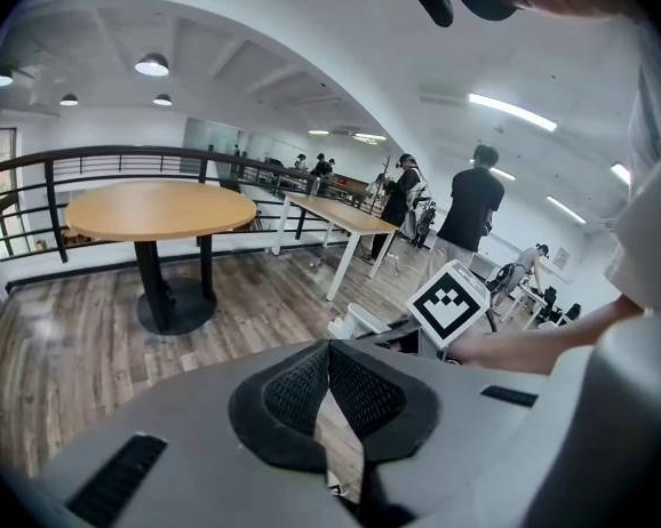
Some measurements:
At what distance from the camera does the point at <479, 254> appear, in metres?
4.399m

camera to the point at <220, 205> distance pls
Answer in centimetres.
75.0cm

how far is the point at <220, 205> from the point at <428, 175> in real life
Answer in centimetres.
603.5cm

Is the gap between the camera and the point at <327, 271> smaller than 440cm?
Yes

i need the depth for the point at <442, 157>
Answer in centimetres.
453.2cm

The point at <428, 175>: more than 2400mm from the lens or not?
Yes

